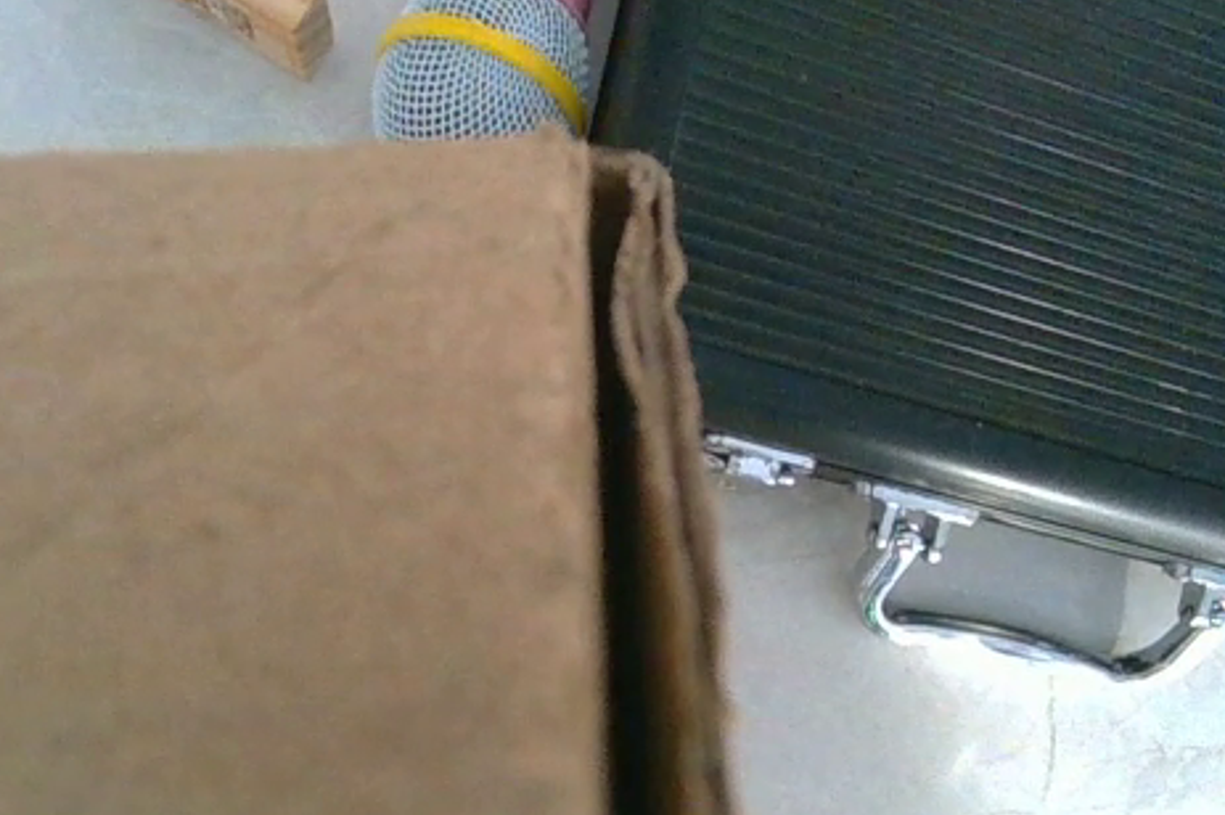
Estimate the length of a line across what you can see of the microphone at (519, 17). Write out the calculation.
Physical span: about 4.0 cm
Edges: (411, 2), (584, 27)
Span in pixels = sqrt((584 - 411)^2 + (27 - 2)^2) = 175 px
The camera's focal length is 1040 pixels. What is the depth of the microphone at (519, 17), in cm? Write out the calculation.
Distance = focal length * physical span / span in pixels = 1040 * 4.0 / 175 = 23.8 cm
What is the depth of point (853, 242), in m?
0.22
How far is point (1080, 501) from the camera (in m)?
0.24
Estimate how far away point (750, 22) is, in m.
0.22
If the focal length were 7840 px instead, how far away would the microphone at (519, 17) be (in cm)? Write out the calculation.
Distance = focal length * physical span / span in pixels = 7840 * 4.0 / 175 = 179.2 cm
